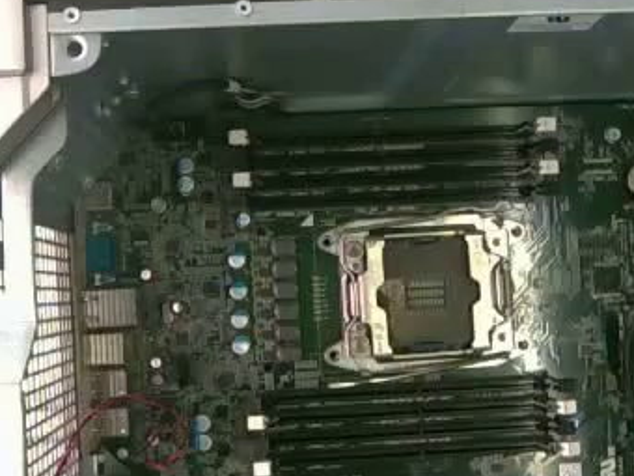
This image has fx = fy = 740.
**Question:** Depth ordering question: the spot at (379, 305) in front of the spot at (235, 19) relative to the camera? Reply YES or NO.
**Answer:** NO

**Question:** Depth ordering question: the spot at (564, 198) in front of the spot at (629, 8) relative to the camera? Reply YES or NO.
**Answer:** NO

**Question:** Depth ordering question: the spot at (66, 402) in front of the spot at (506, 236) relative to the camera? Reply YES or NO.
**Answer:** YES

